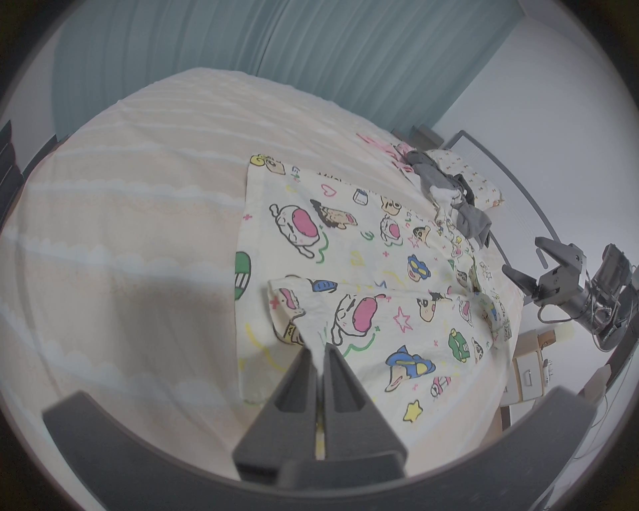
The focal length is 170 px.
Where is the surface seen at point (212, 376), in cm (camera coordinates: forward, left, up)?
(7.8, 6.1, -7.0)

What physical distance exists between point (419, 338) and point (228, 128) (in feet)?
1.23

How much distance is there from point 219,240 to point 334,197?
153 millimetres

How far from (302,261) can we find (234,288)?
0.06 metres

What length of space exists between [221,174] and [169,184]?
5.5 centimetres

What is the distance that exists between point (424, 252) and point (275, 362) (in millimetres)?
260

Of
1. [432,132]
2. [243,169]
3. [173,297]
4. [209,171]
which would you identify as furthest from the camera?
[432,132]

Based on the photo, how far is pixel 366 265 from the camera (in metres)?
0.17

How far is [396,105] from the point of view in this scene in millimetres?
1124

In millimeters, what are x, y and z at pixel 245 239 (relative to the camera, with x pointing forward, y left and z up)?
(132, 59, 13)

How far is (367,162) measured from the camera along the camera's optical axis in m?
0.37

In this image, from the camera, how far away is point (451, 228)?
373mm

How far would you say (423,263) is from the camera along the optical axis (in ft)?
0.75

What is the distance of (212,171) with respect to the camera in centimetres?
15.8

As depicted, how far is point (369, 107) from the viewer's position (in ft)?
3.63

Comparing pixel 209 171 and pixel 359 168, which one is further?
pixel 359 168

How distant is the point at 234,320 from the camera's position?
0.10m

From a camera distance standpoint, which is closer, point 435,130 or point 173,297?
point 173,297

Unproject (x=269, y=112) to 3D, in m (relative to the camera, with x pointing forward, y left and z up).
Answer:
(0.314, 0.111, 0.322)

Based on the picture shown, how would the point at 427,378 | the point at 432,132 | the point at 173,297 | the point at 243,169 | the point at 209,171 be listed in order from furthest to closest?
the point at 432,132, the point at 243,169, the point at 209,171, the point at 427,378, the point at 173,297

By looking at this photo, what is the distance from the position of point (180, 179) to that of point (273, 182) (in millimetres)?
95

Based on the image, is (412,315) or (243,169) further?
(243,169)

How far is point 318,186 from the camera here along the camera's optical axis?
0.21m
